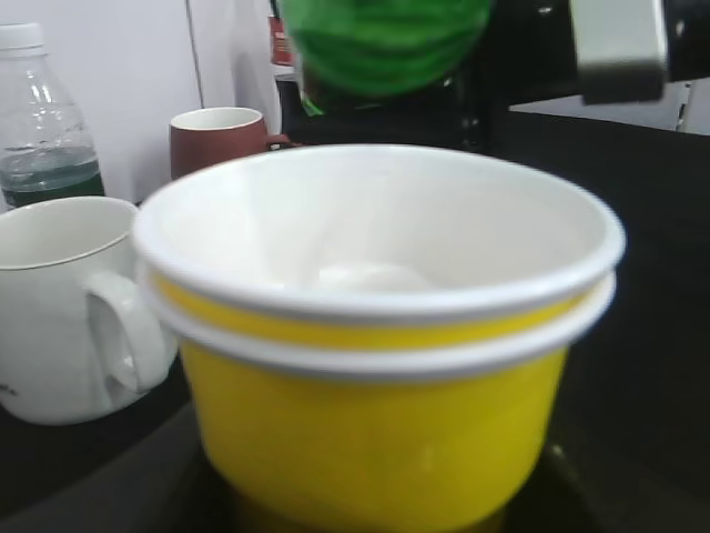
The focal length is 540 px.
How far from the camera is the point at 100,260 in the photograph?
246 mm

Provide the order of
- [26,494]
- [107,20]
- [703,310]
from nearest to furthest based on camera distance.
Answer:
[26,494] → [703,310] → [107,20]

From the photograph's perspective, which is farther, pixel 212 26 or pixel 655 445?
pixel 212 26

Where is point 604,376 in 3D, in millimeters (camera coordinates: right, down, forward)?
(124, 64, 275)

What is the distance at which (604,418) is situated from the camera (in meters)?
0.251

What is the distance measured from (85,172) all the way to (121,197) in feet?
0.479

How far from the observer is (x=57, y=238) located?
29.1 centimetres

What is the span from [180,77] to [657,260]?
45.1 centimetres

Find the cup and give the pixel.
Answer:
(377, 333)

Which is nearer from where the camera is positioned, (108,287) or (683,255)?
(108,287)

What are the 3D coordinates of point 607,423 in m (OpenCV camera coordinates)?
(0.114, 0.079, 0.248)

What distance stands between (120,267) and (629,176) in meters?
0.451

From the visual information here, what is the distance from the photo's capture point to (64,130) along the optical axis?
0.360 m

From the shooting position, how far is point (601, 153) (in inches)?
22.30

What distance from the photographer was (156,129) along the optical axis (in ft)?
1.746

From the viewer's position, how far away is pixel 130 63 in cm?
49.5

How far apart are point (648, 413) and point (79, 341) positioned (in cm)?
26.0

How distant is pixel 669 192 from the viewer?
1.540 feet
